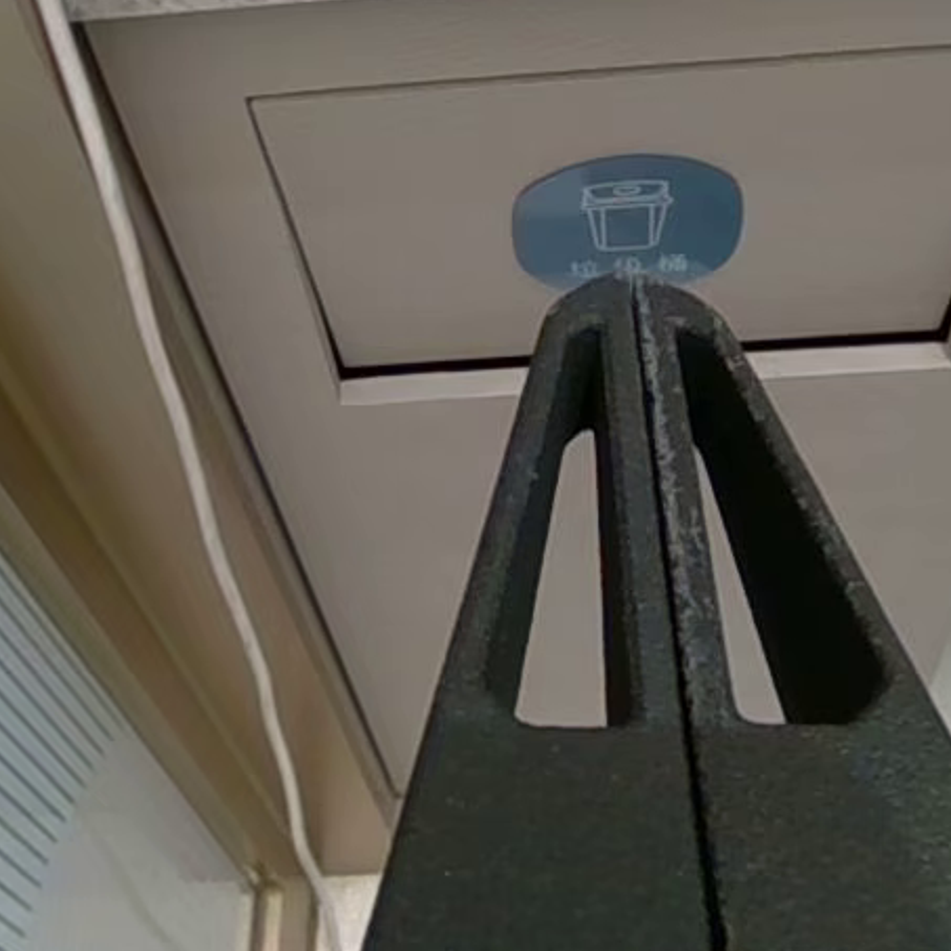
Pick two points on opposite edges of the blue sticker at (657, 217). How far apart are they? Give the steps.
Real size ≈ 10.0 cm
Opposite edges: (512, 228), (742, 212)
Size in the image = √((742 - 512)² + (228 - 212)²) = 231 px
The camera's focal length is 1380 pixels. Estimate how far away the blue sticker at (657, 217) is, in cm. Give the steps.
Depth = focal length · real size / size in the image = 1380 · 10.0 / 231 = 59.7 cm
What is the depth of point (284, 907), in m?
1.02
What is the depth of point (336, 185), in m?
0.57
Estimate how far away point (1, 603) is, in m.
0.59
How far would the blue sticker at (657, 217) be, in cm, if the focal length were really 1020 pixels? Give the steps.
Depth = focal length · real size / size in the image = 1020 · 10.0 / 231 = 44.2 cm
